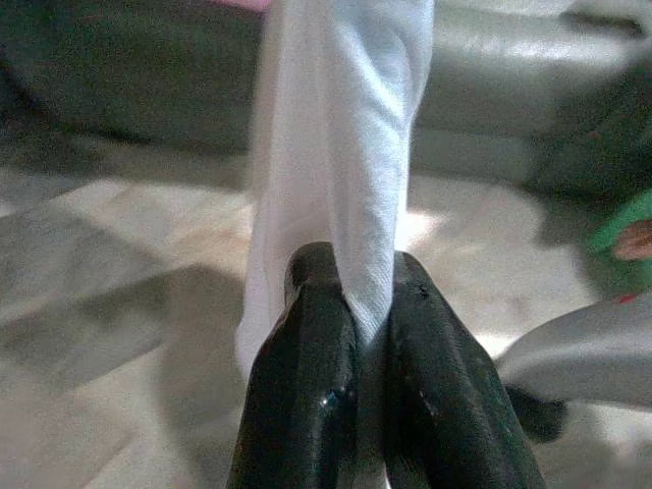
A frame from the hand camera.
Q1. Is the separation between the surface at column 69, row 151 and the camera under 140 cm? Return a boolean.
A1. true

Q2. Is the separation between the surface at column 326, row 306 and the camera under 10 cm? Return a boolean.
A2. true

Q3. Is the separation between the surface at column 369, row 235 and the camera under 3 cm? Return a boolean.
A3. false

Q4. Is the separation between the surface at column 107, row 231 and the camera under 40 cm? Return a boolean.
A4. false

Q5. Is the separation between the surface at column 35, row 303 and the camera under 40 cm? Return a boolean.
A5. false

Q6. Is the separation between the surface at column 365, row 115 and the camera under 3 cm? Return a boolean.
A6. false

